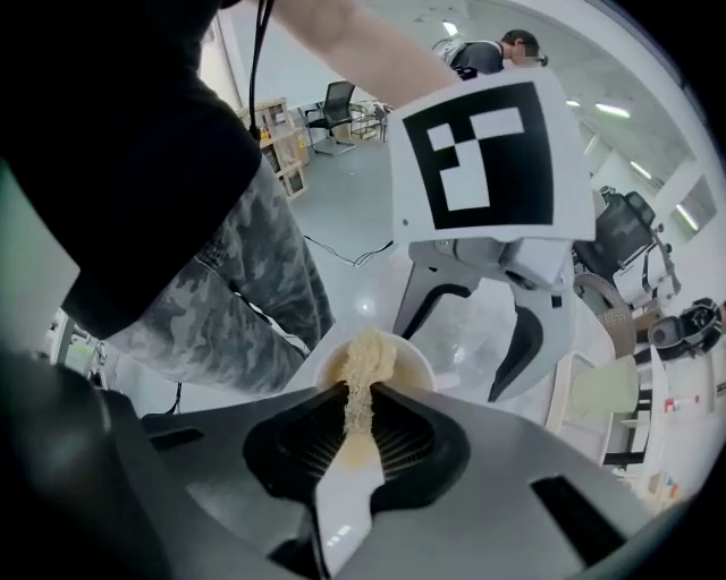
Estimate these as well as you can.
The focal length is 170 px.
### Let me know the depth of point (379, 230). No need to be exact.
It's about 122cm away.

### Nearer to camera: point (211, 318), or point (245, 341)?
Point (211, 318) is closer to the camera.

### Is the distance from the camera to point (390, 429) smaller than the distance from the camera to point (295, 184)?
yes

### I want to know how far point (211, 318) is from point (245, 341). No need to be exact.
They're about 8cm apart.

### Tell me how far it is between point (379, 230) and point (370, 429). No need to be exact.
Best guess: 126cm.

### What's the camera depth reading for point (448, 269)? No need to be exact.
Estimated at 10cm.

